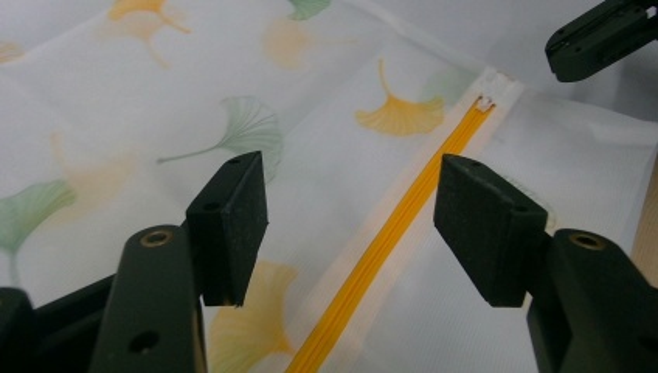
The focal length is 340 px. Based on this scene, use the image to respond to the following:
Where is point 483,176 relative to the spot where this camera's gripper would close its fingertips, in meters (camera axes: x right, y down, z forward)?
(0.029, -0.005, -0.027)

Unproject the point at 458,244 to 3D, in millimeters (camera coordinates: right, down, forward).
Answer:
(36, 16, 93)

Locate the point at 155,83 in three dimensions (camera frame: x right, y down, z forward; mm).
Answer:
(-101, -61, 196)

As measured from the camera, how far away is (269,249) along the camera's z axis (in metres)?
0.159

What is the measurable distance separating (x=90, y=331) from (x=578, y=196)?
0.223 meters

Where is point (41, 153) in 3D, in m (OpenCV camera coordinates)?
(-0.146, -0.017, 0.170)

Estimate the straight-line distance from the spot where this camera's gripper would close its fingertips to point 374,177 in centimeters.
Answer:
7.2

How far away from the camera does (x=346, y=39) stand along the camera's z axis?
0.226 meters

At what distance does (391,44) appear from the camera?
0.746 feet

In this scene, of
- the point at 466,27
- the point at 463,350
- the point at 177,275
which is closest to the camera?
the point at 177,275

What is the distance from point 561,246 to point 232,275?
0.232ft

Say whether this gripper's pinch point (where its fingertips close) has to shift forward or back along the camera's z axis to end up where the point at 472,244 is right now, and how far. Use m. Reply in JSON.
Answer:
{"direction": "back", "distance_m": 0.025}

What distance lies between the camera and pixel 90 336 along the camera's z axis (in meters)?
0.062

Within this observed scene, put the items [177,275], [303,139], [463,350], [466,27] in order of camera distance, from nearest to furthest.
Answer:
[177,275]
[463,350]
[303,139]
[466,27]

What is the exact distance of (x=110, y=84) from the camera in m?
0.193

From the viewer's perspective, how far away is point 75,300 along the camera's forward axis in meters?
0.063

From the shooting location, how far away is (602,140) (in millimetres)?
205

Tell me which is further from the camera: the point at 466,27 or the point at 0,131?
the point at 466,27

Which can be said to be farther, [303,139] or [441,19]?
[441,19]

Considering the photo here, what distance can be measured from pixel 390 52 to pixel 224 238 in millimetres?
191

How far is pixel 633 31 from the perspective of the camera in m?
0.167

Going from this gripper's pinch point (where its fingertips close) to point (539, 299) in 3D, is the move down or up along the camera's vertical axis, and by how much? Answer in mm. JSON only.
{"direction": "down", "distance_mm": 22}

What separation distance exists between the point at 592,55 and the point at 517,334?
0.485ft

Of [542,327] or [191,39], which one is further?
[191,39]

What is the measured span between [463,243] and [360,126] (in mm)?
117

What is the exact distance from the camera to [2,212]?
0.155m

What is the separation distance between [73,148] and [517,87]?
0.868ft
